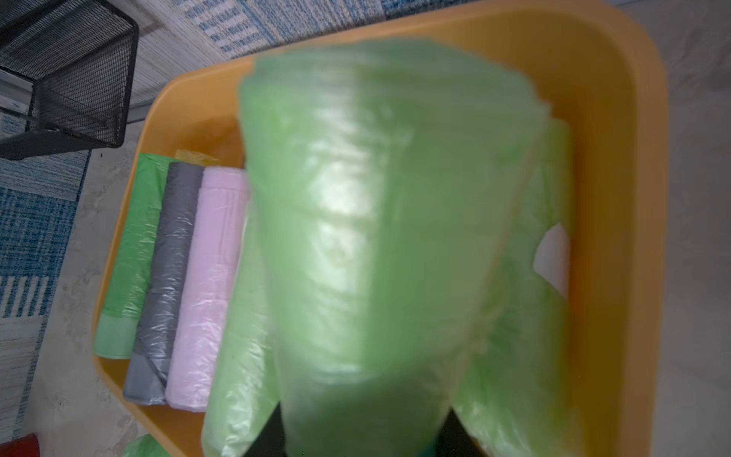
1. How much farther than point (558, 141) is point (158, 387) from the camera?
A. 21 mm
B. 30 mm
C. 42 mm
C.
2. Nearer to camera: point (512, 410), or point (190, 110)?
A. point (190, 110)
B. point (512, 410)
B.
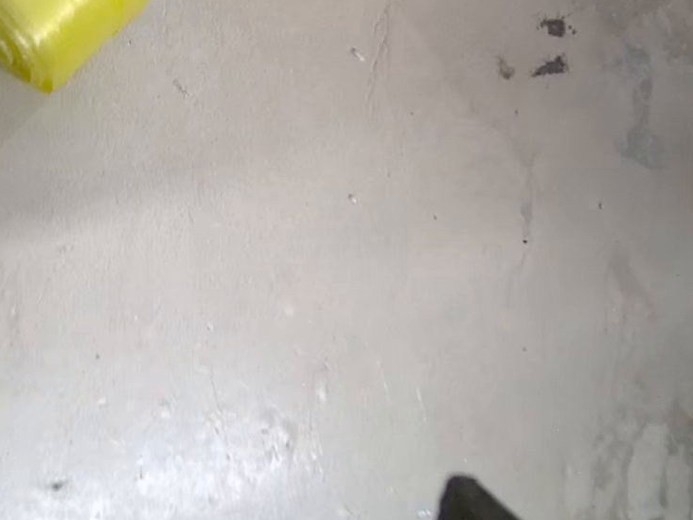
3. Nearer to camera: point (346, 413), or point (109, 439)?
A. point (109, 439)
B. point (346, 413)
A.
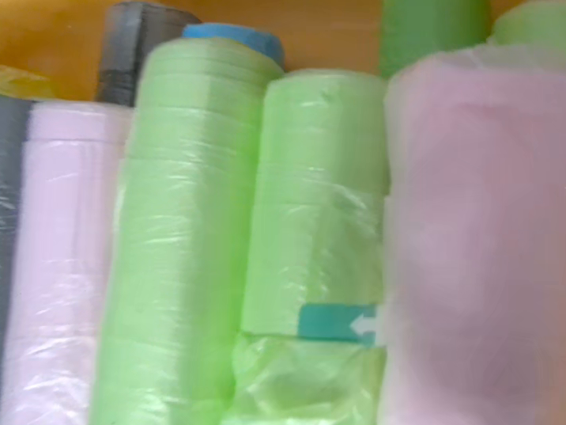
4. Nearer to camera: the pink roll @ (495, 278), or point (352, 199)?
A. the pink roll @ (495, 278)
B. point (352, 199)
A.
